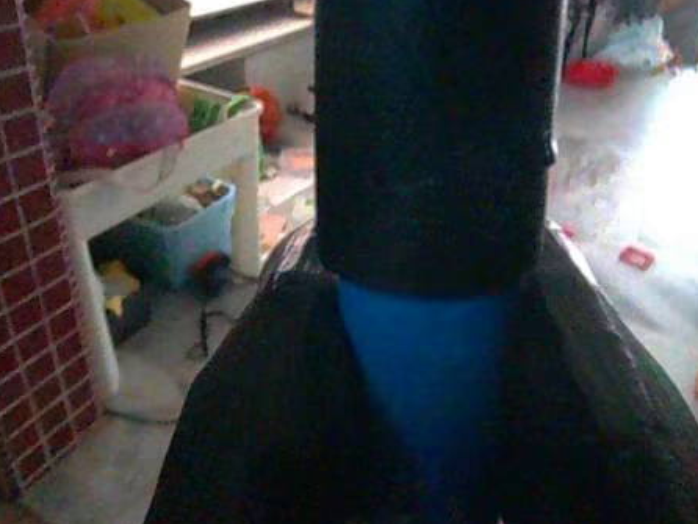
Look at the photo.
Input: Estimate the real-world distance between the point at 38,335 and the point at 429,279. Tell me briefly.
Output: It's about 969 millimetres.
Input: Depth to the point at 172,14, please. Tell me briefly.
Output: 1162 millimetres.
Input: Which has more distance from the camera: the point at 38,335 or the point at 440,210? Tell me briefly.
Output: The point at 38,335 lies farther out.
Input: How far back from the lens is the point at 420,432? Tell me briefly.
Output: 69 millimetres.
Input: Which is the more distant of the point at 381,243 and the point at 44,213? Tell me briefly.
Output: The point at 44,213 is the more distant one.
Input: Range to the point at 429,279? Tell me briefly.
Output: The point at 429,279 sits about 62 millimetres away.
